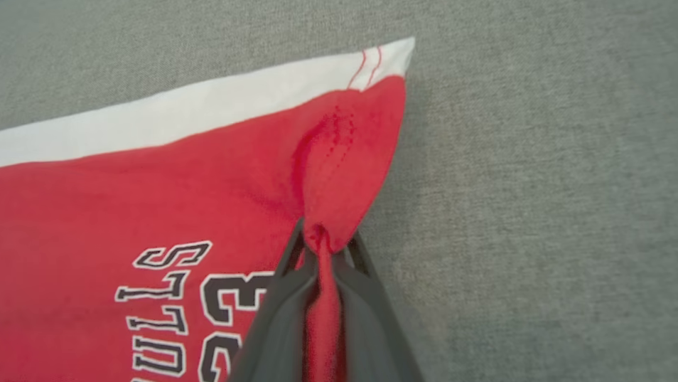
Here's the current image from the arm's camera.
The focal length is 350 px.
Seen from the camera, of point (278, 56) and point (428, 310) the further one is point (278, 56).
Point (414, 109) is at a depth of thirteen centimetres.
Point (60, 202) appears at a camera distance of twelve centimetres.
